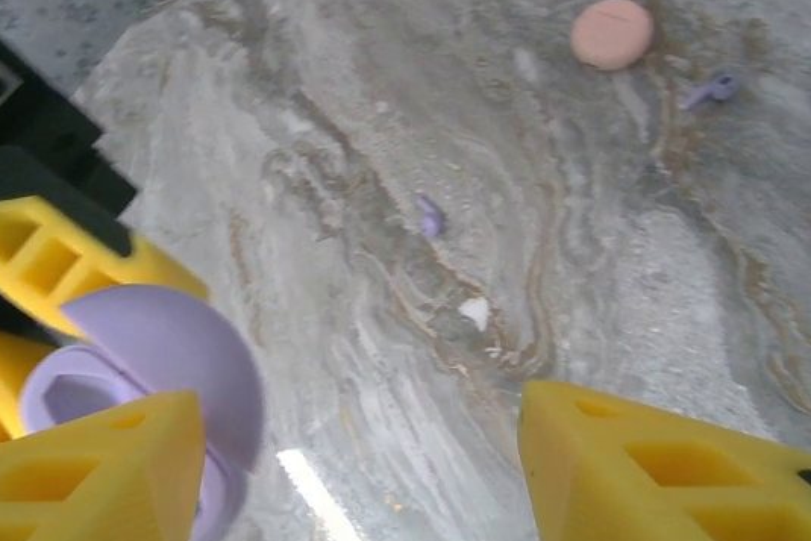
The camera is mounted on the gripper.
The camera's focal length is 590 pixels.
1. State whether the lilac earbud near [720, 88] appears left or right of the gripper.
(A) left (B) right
B
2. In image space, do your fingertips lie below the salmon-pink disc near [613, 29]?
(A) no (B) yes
B
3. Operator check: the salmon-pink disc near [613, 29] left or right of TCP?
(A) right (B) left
A
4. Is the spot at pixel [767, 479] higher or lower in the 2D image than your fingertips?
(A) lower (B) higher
A
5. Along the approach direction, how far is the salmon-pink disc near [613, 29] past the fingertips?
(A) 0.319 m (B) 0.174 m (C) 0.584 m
A
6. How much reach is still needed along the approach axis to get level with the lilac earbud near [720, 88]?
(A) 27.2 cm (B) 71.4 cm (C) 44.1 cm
A
